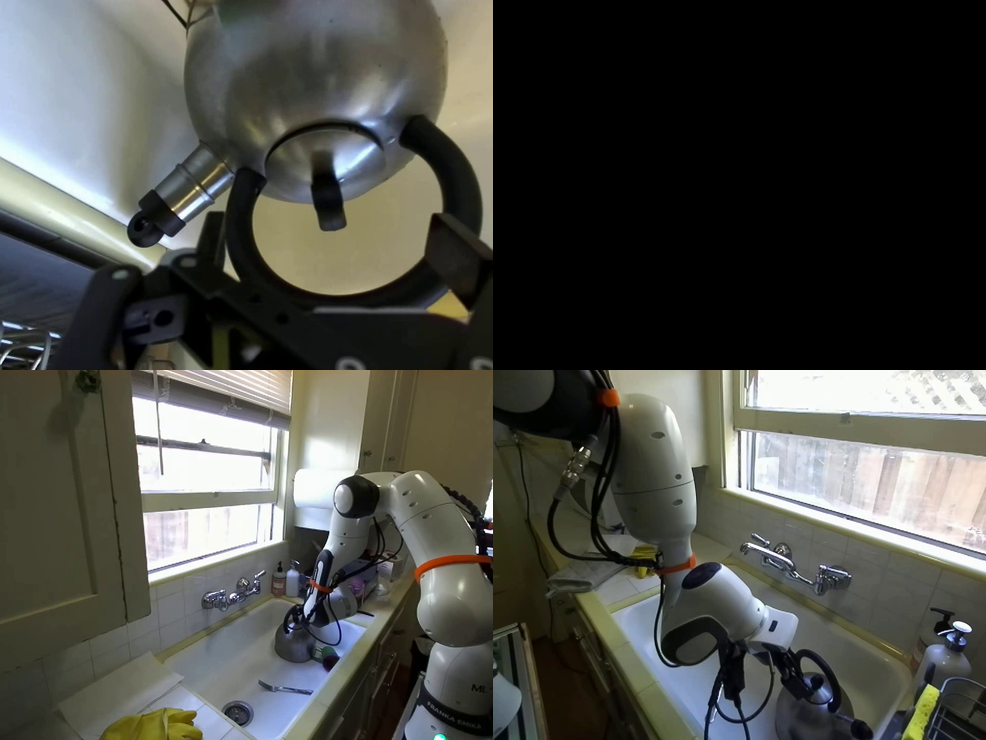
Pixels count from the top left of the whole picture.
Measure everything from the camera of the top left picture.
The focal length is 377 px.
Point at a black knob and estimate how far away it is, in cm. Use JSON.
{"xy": [328, 206], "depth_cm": 21.7}
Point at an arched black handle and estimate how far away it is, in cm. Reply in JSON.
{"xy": [464, 180], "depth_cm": 19.4}
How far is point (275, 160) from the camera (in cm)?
23.2
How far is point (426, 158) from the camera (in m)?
0.215
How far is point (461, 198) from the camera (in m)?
0.189
